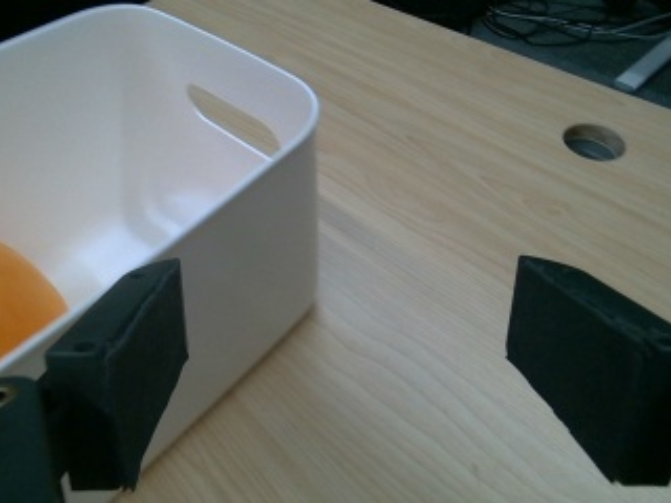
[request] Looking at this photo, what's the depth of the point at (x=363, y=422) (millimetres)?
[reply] Estimated at 262 millimetres.
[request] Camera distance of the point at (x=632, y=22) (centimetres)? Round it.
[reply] I'd say 182 centimetres.
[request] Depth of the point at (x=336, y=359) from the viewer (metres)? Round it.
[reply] I'd estimate 0.28 metres.
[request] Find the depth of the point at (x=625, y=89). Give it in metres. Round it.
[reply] Close to 1.55 metres.
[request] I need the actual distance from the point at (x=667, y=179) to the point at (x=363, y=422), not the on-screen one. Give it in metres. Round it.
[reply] My estimate is 0.32 metres.
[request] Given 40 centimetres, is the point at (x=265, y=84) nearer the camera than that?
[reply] Yes
